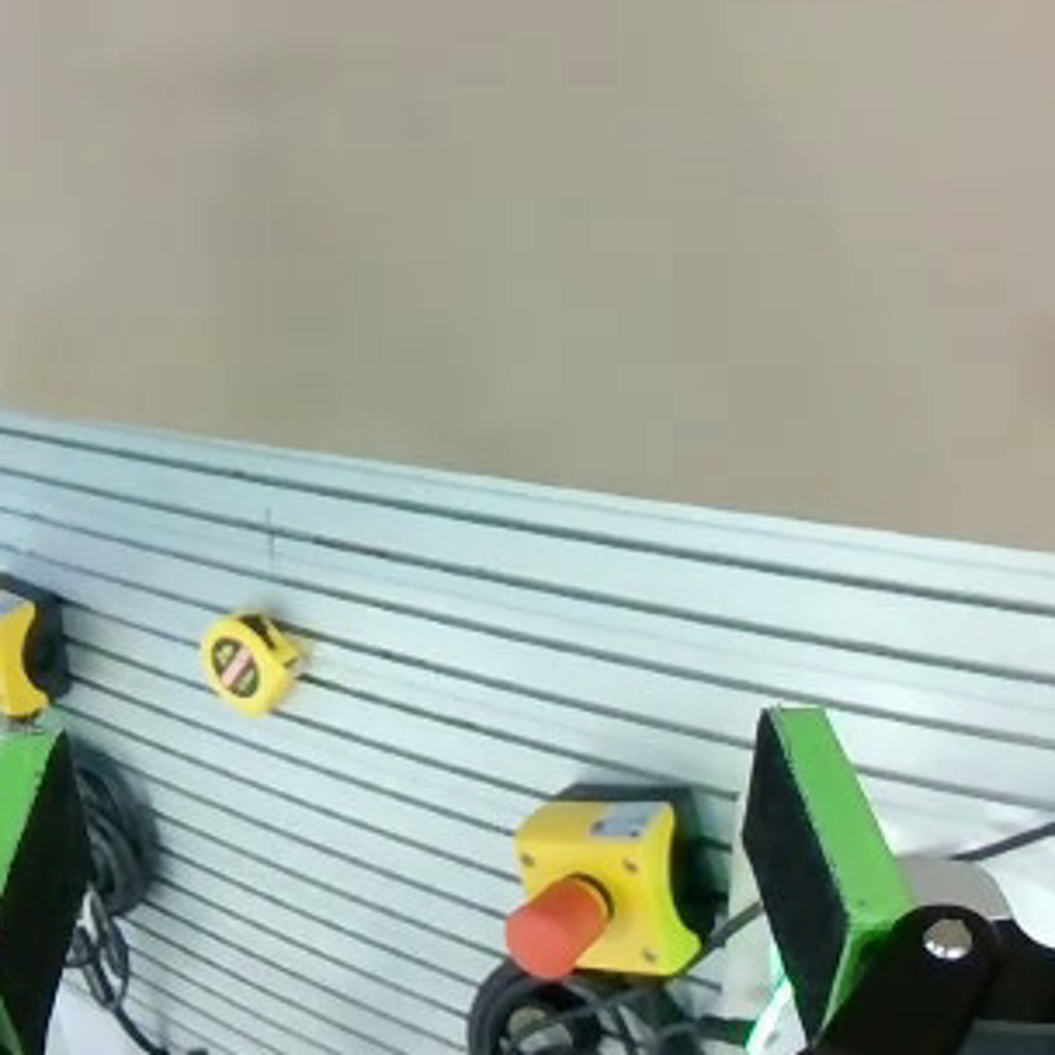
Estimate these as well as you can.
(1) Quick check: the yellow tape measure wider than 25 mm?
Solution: Yep.
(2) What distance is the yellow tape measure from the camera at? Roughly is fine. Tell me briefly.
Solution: Estimated at 726 mm.
